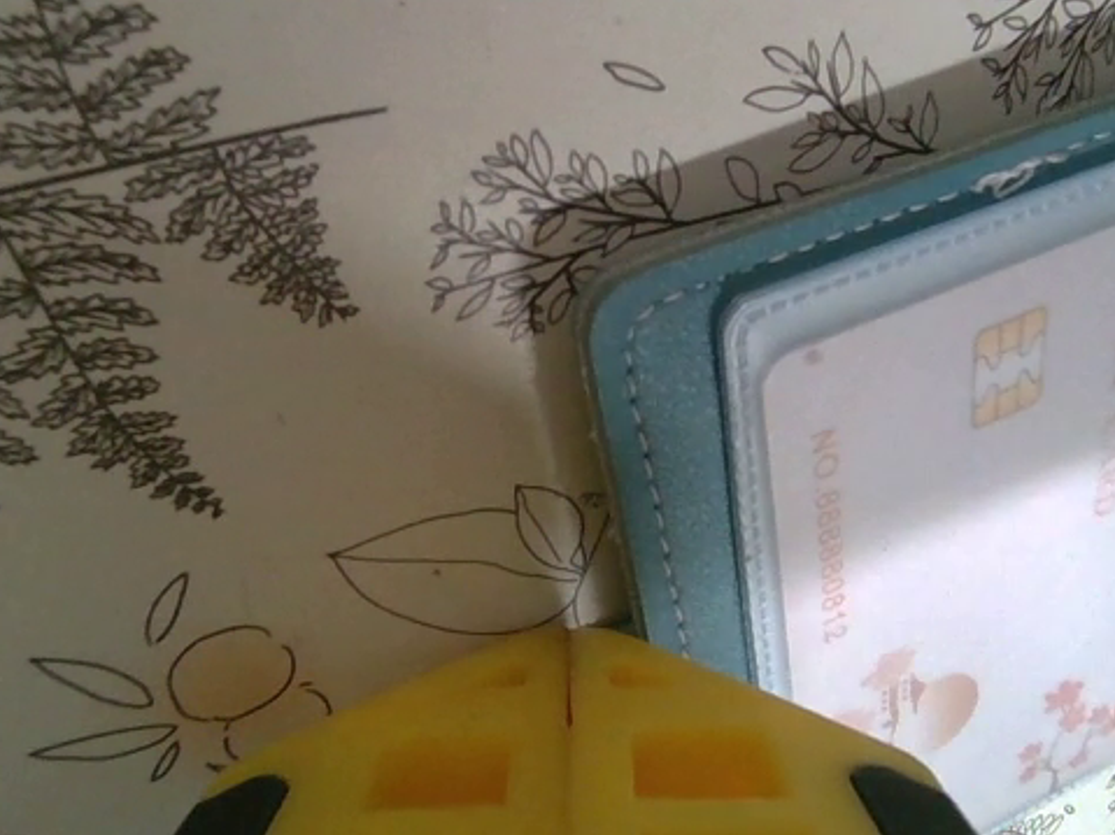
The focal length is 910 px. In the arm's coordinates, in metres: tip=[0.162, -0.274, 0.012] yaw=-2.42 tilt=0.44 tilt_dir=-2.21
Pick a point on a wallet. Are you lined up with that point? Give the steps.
Wallet: pixel (943, 419)
Spot straight below the gripper: (562, 662)
Gap right in the picture ~ 0.040 m
Gap up in the picture ~ 0.023 m
Picture right, in the arm's axes = (cos(yaw), sin(yaw)) = (cos(-2.42), sin(-2.42)) = (-0.751, -0.661)
Picture up, in the arm's axes = (-sin(yaw), cos(yaw)) = (0.661, -0.751)
Move = gap right * picture right + gap up * picture up = 0.040 * (-0.751, -0.661) + 0.023 * (0.661, -0.751) = (-0.015, -0.044) m
Goal = tip + move = (0.162, -0.274) + (-0.015, -0.044) = (0.147, -0.318) m
Distance to move = sqrt((-0.015)**2 + (-0.044)**2) = 0.046 m
Lined up (within 0.02 m)? 0.046 >= 0.02, so no
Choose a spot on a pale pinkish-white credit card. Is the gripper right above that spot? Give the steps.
Pale pinkish-white credit card: pixel (978, 447)
Spot straight below the gripper: (562, 662)
Gap right in the picture ~ 0.046 m
Gap up in the picture ~ 0.019 m
Picture right, in the arm's axes = (cos(yaw), sin(yaw)) = (cos(-2.42), sin(-2.42)) = (-0.751, -0.661)
Picture up, in the arm's axes = (-sin(yaw), cos(yaw)) = (0.661, -0.751)
Move = gap right * picture right + gap up * picture up = 0.046 * (-0.751, -0.661) + 0.019 * (0.661, -0.751) = (-0.022, -0.045) m
Goal = tip + move = (0.162, -0.274) + (-0.022, -0.045) = (0.140, -0.319) m
Distance to move = sqrt((-0.022)**2 + (-0.045)**2) = 0.050 m
Lined up (within 0.02 m)? 0.050 >= 0.02, so no
